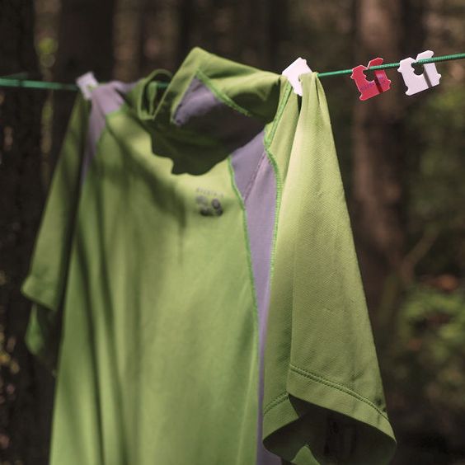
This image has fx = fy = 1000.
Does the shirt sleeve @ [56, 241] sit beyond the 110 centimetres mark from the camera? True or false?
false
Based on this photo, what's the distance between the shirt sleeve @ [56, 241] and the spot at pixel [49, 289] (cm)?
~3.4 centimetres
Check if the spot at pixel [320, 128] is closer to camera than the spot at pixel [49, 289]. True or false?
true
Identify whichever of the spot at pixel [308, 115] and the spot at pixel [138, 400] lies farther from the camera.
the spot at pixel [138, 400]
